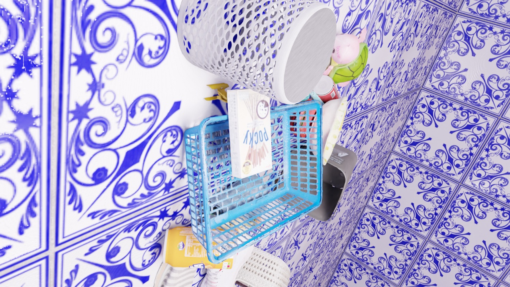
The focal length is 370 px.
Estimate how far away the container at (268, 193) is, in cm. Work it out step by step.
Opposite edges: (218, 115), (218, 263)
Actual span across the view ≈ 30.4 cm
Span in pixels = 263 - 115 = 148 px
Distance from the camera = focal length × actual span / span in pixels = 370 × 30.4 / 148 = 76.0 cm
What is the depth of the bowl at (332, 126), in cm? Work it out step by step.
Opposite edges: (326, 101), (325, 164)
Actual span across the view ≈ 16.7 cm
Span in pixels = √((326 - 325)² + (164 - 101)²) = 63 px
Distance from the camera = focal length × actual span / span in pixels = 370 × 16.7 / 63 = 98.1 cm
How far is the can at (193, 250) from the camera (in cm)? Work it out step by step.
Opposite edges: (163, 255), (233, 258)
Actual span across the view ≈ 14.1 cm
Span in pixels = √((233 - 163)² + (258 - 255)²) = 70 px
Distance from the camera = focal length × actual span / span in pixels = 370 × 14.1 / 70 = 74.5 cm
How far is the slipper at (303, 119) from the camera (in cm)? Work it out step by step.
Opposite edges: (307, 97), (306, 137)
Actual span across the view ≈ 10.5 cm
Span in pixels = √((307 - 306)² + (137 - 97)²) = 40 px
Distance from the camera = focal length × actual span / span in pixels = 370 × 10.5 / 40 = 97.1 cm
